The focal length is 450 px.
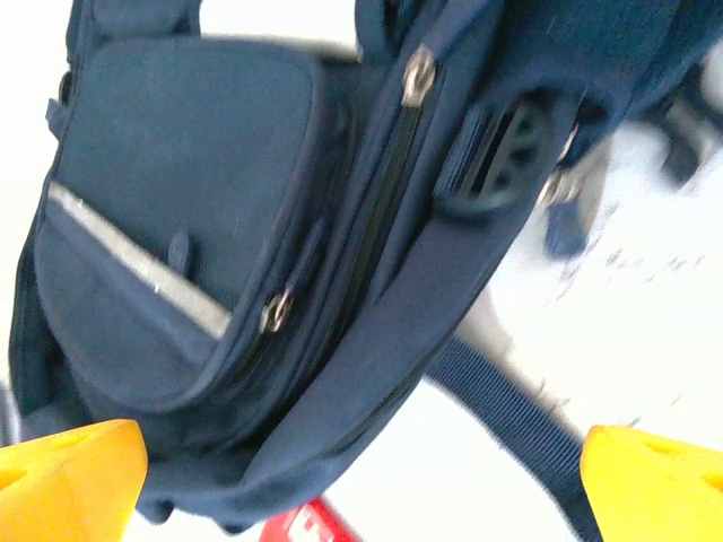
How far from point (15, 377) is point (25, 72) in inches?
12.64

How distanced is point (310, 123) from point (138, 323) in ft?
0.378

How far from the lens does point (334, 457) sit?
0.508ft

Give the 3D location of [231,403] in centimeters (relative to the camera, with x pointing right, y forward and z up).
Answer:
(-5.1, 17.4, -5.1)

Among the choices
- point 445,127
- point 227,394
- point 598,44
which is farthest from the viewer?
point 227,394

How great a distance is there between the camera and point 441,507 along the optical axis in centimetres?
18.3

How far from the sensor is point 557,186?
137 millimetres

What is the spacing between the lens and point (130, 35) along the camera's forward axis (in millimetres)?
256

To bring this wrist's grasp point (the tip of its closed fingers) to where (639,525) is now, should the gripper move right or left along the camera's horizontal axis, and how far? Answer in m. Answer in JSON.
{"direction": "right", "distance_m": 0.047}

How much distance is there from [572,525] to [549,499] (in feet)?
0.033

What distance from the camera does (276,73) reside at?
0.166 m

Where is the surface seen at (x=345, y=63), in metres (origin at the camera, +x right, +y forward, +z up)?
(-0.006, 0.172, 0.082)

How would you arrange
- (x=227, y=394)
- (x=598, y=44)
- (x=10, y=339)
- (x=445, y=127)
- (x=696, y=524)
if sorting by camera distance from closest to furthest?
(x=696, y=524), (x=598, y=44), (x=445, y=127), (x=227, y=394), (x=10, y=339)

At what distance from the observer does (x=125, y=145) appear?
23.7 centimetres

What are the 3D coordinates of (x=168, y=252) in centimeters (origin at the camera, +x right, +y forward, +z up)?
(-8.4, 19.3, 1.0)

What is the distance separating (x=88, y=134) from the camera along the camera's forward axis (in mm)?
268

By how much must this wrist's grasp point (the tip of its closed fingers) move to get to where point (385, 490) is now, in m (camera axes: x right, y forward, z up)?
(0.010, 0.105, -0.061)

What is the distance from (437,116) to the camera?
137 millimetres

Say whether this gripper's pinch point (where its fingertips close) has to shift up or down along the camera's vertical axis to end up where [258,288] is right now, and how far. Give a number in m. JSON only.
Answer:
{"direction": "up", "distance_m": 0.031}

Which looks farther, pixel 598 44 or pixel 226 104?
pixel 226 104

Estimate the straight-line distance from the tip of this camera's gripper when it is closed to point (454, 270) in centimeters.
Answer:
5.6

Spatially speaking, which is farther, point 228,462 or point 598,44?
point 228,462

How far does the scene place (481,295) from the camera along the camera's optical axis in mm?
180

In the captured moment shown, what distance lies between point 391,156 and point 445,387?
9.7 cm

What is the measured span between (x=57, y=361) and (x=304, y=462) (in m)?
0.217

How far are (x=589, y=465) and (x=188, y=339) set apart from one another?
0.448 feet

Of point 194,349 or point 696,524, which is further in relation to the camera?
point 194,349
